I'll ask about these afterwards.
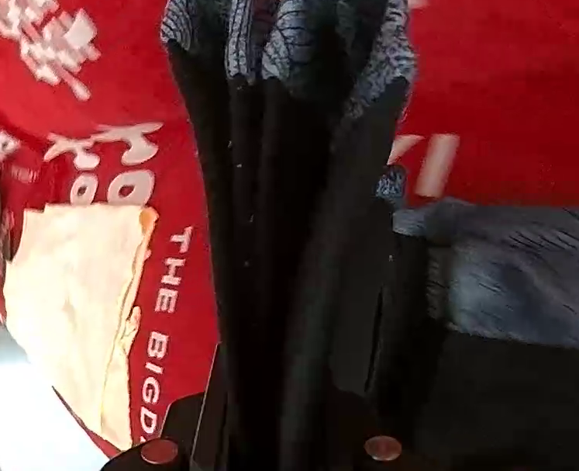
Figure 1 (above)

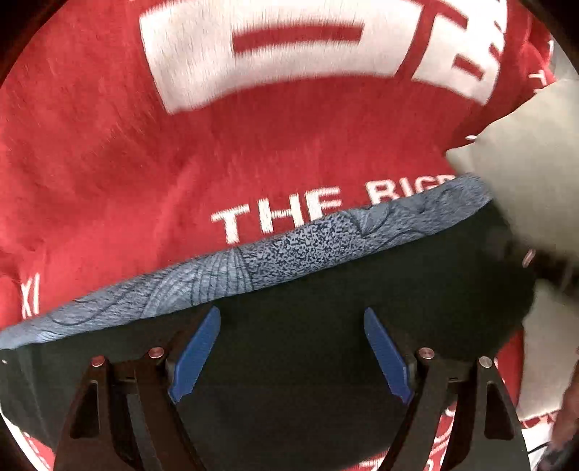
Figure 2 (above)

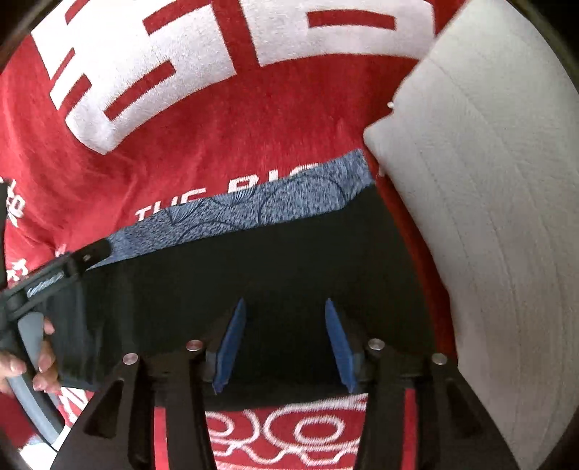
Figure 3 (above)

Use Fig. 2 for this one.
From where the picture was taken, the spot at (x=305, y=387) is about 10 centimetres away.
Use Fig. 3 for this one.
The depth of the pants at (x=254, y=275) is 15 centimetres.
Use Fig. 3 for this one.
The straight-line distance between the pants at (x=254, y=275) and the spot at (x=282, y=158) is 11 centimetres.
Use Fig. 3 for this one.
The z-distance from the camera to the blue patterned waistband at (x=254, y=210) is 16 centimetres.
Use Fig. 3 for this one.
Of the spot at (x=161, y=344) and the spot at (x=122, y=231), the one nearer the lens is the spot at (x=161, y=344).
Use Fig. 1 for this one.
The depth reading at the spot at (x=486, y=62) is 26 centimetres.
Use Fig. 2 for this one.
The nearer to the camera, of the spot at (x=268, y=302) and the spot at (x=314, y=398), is the spot at (x=314, y=398).
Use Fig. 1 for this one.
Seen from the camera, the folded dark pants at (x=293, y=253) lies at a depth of 8 centimetres.
